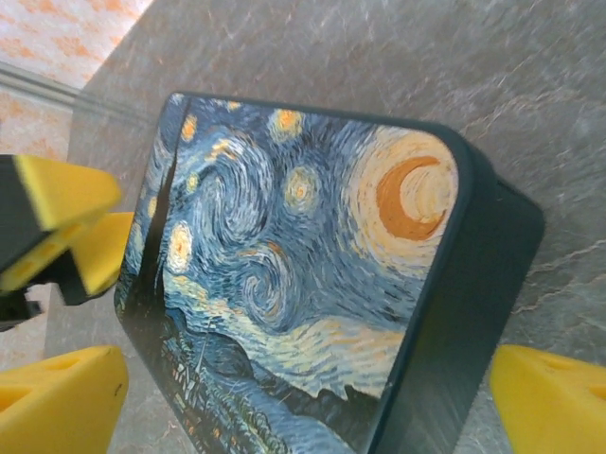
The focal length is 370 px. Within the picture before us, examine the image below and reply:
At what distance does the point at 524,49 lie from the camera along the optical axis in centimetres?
14.5

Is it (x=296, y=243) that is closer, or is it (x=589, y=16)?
(x=296, y=243)

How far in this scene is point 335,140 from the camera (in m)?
0.10

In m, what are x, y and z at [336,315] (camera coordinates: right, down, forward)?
(0.008, 0.024, 0.097)

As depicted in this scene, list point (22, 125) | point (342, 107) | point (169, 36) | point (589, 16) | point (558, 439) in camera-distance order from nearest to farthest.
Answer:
point (558, 439)
point (589, 16)
point (342, 107)
point (169, 36)
point (22, 125)

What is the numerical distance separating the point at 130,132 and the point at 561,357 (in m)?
0.47

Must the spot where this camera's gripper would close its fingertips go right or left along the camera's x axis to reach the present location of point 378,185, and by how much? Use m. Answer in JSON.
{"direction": "right", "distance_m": 0.017}

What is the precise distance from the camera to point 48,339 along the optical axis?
0.58 metres

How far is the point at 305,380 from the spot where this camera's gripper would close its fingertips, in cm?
1.1

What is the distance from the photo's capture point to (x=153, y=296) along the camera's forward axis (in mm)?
174

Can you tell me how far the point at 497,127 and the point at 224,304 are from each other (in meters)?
0.13

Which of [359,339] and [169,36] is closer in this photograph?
[359,339]

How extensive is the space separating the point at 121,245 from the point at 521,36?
0.811ft

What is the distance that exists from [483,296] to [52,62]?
77.5cm

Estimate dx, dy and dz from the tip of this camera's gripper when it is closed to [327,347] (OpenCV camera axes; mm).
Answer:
(5, -3, 4)

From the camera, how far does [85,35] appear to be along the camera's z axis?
0.56 meters

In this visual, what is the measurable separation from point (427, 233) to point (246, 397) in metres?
0.08

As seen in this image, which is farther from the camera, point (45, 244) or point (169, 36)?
point (169, 36)

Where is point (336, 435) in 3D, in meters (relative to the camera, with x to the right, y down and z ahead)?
(0.007, 0.053, 0.091)

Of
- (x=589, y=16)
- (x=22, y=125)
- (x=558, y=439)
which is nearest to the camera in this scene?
(x=558, y=439)

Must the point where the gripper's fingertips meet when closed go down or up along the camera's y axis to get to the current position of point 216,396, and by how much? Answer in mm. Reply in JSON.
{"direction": "down", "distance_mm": 26}

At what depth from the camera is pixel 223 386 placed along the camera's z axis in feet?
0.42

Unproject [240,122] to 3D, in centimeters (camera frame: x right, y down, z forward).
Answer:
(-2.6, -3.9, 14.1)

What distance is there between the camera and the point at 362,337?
90 millimetres

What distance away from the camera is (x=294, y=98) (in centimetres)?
23.8

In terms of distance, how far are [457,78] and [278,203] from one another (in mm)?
105

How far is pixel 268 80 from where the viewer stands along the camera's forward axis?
10.28 inches
